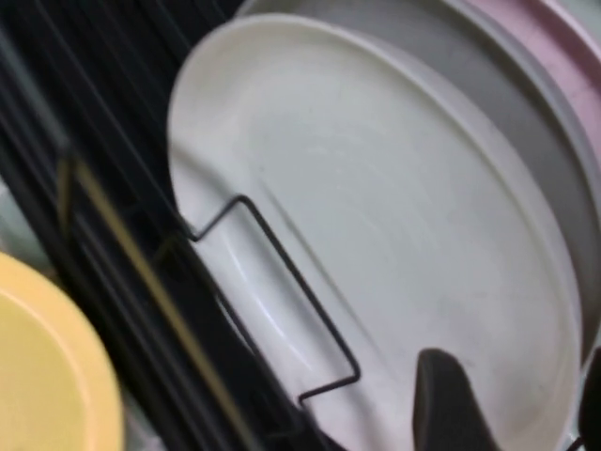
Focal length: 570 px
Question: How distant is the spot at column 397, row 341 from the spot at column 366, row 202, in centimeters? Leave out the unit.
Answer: 6.0

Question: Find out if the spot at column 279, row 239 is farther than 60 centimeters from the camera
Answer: No.

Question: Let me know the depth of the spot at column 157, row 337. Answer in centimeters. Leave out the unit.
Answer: 28.5

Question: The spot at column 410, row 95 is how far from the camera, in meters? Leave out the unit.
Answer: 0.169

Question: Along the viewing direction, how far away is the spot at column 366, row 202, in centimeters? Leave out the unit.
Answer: 21.0

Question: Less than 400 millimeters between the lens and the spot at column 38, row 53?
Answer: Yes.

